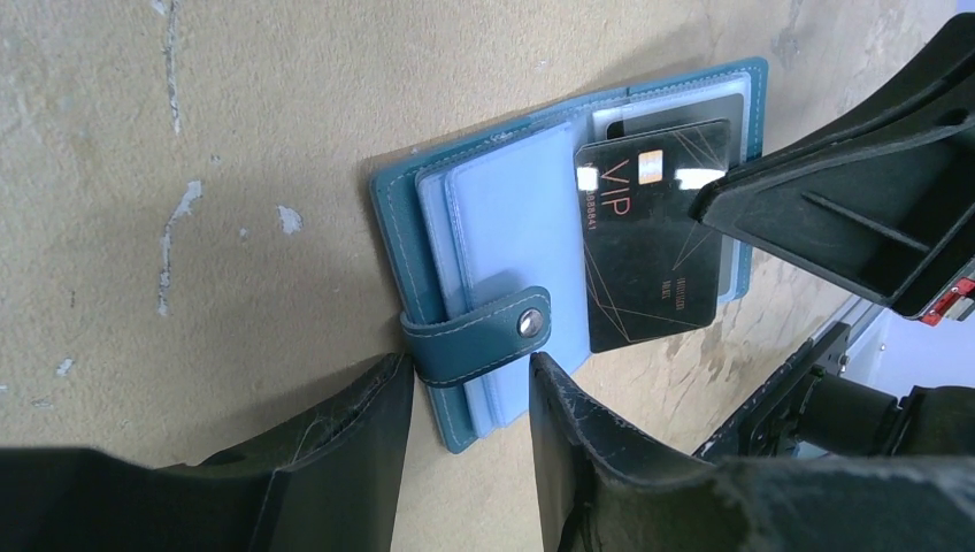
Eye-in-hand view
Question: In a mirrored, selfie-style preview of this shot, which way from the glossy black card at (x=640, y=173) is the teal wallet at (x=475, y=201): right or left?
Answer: right

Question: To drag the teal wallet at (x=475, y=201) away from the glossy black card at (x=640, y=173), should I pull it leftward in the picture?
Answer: yes

